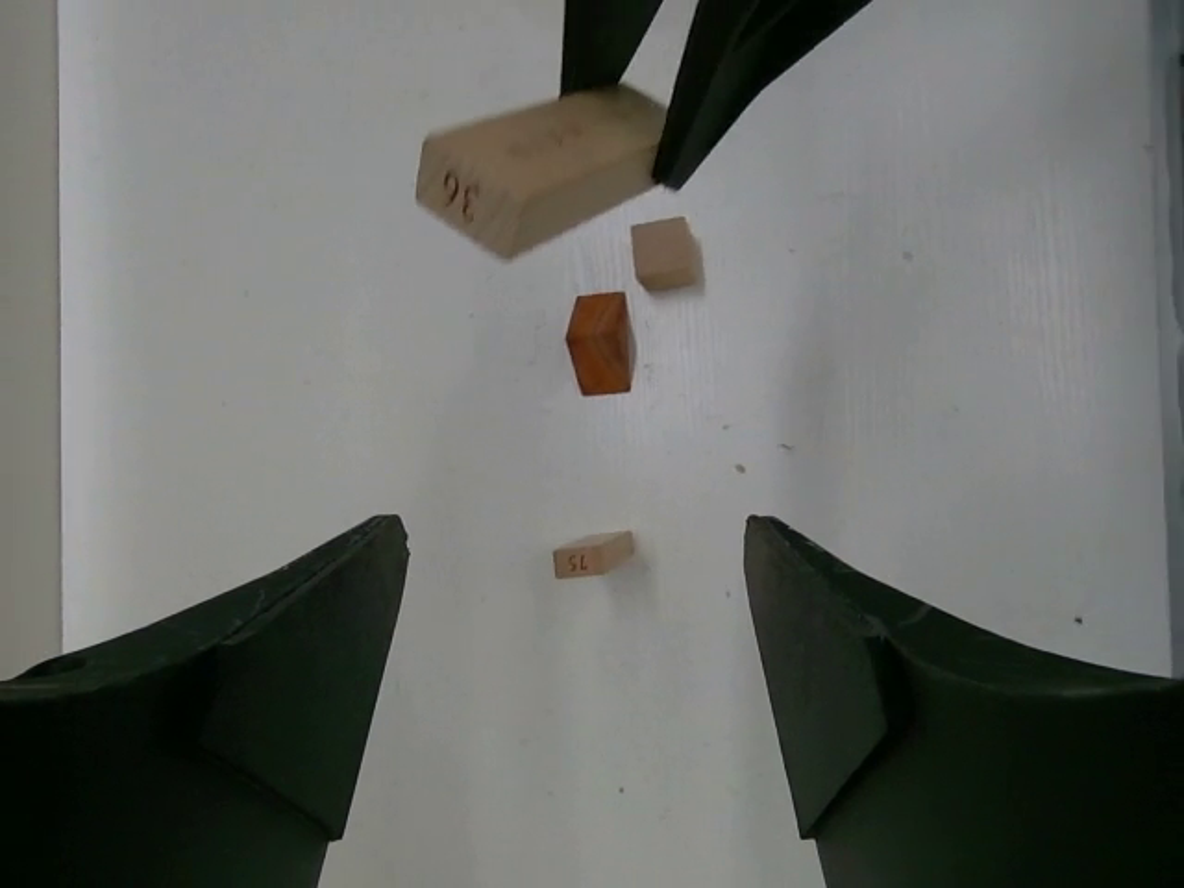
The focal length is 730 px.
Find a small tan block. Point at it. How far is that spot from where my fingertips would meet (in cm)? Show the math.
Where the fingertips would meet: pixel (568, 533), depth: about 14.9 cm
Small tan block: pixel (663, 245), depth: about 38.8 cm
Forward = object depth - fingertip depth = 38.8 - 14.9 = 23.9 cm
Right of the fingertips: about 4.1 cm
Down from the fingertips: about -12.8 cm
Straight-line distance = sqrt(forward^2 + right^2 + down^2) = sqrt(23.9^2 + 4.1^2 + (-12.8)^2) = 27.4 cm
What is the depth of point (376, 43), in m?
0.464
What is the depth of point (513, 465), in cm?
43.8
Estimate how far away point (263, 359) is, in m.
0.482
